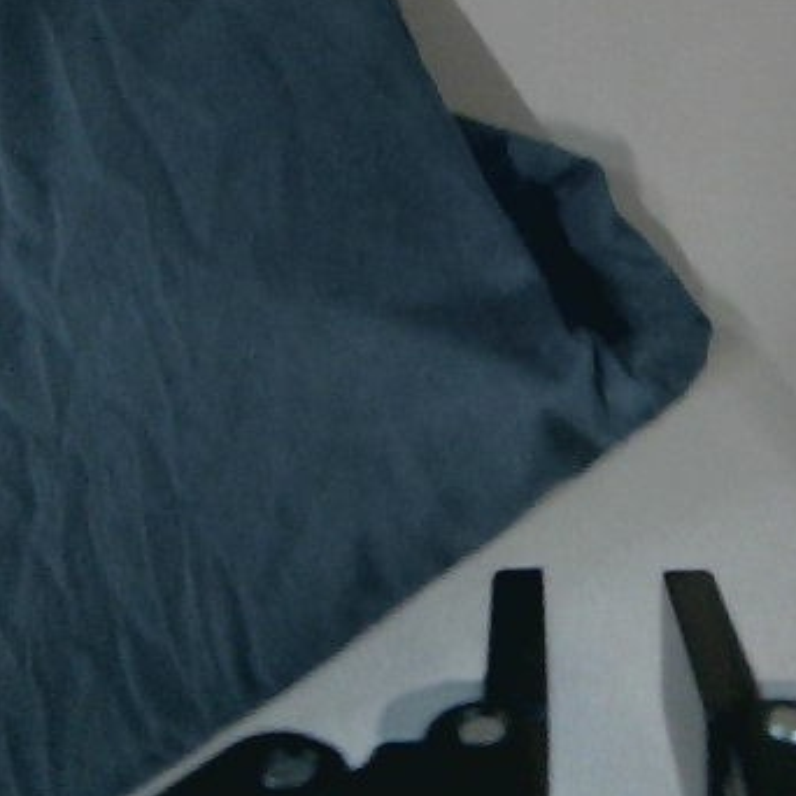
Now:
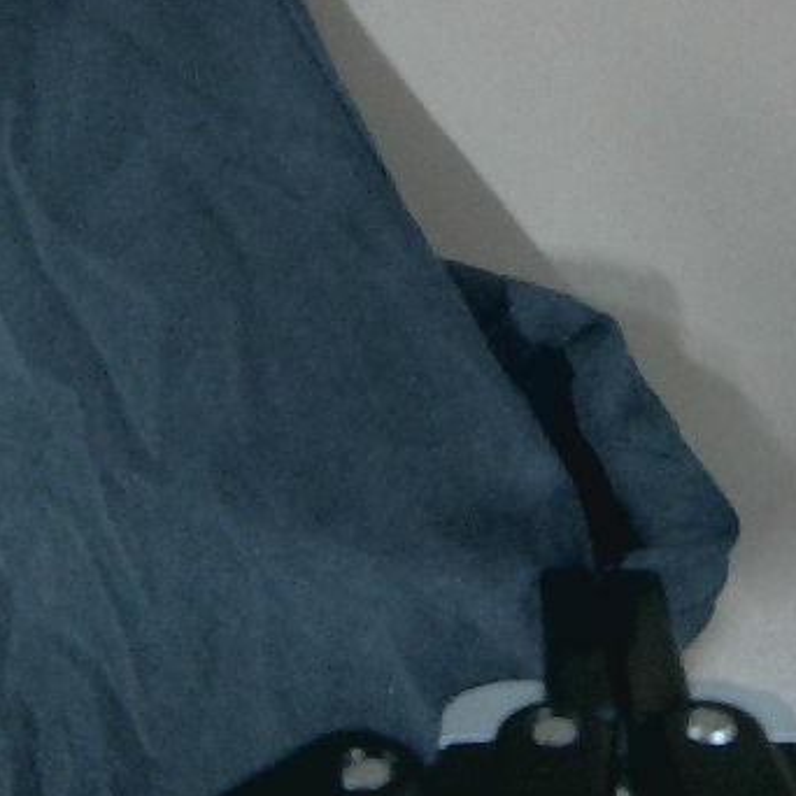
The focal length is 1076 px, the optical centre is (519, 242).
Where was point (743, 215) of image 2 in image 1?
[698, 94]
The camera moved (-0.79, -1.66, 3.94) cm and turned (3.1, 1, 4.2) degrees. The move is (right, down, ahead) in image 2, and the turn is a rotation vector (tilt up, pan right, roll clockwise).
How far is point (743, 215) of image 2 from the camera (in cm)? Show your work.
Same point in image 1: (698, 94)
Lens distortion: small
Corrected for the turn = (698, 94) rotated by (-3.1, -1, -4.2) degrees = (669, 141)
Disparity in x = 669 - 743 = -74 px
Pixels from centre = 669 - 519 = 150 px
Depth = (focal length × move right - pixels from centre × move ahead) / disparity = (1076 × (-0.79) - 150 × 3.94) / (-74) = (-850.04 - 591) / (-74) = -1441.04 / (-74) = 19.5 cm
